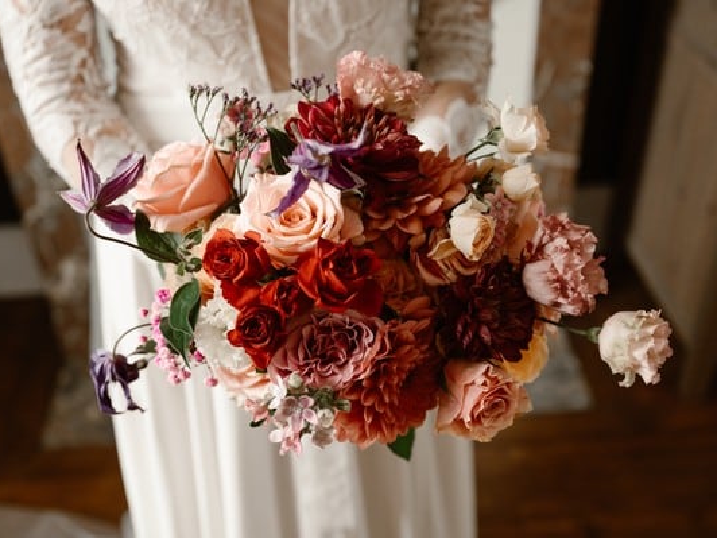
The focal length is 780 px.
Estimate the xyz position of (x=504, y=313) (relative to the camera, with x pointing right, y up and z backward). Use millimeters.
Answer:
(119, -36, -634)

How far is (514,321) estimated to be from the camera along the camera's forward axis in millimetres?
635

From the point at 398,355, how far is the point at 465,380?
0.22 ft

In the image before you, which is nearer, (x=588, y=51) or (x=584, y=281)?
(x=584, y=281)

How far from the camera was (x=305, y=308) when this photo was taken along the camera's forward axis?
604 millimetres

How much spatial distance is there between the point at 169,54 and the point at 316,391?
55 centimetres

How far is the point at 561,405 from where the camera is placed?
1948 millimetres

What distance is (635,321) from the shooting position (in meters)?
0.61

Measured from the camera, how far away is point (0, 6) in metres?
0.90

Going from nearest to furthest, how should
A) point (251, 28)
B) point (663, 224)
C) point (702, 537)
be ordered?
point (251, 28) < point (702, 537) < point (663, 224)

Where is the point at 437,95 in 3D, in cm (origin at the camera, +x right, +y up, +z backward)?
(10, 23, -102)

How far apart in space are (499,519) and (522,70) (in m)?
1.01

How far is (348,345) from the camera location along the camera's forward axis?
0.59 m

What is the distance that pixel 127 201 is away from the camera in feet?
2.70

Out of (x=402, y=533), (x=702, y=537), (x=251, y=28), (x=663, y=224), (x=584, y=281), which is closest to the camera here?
(x=584, y=281)

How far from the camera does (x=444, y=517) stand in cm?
124

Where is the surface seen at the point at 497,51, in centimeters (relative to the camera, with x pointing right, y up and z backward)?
(33, 51, -182)

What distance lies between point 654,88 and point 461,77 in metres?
1.24

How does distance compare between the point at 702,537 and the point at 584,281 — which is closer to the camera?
the point at 584,281

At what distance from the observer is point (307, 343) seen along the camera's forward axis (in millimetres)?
600

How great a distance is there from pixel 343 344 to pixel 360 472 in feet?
1.80

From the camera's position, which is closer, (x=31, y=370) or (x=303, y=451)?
(x=303, y=451)

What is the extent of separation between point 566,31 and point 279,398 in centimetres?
141
